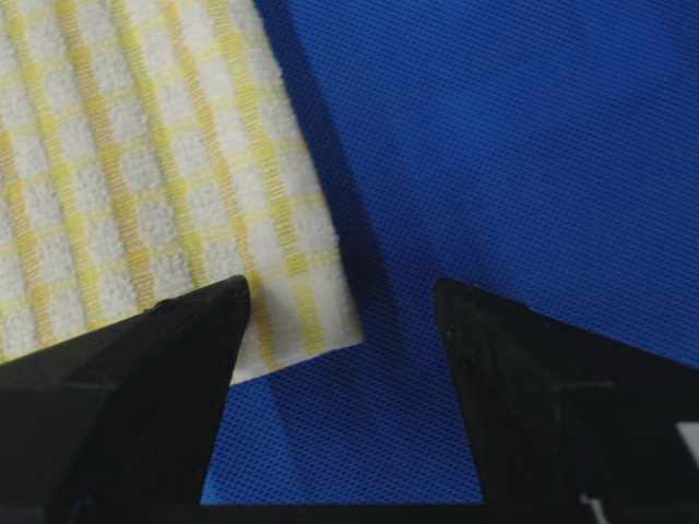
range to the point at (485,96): 17.6 centimeters
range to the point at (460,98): 17.6 centimeters
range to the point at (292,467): 16.7 centimeters
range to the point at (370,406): 16.7 centimeters
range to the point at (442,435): 16.6 centimeters
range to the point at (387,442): 16.6 centimeters
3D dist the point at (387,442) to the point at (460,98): 8.6 centimeters
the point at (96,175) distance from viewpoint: 16.3 centimeters
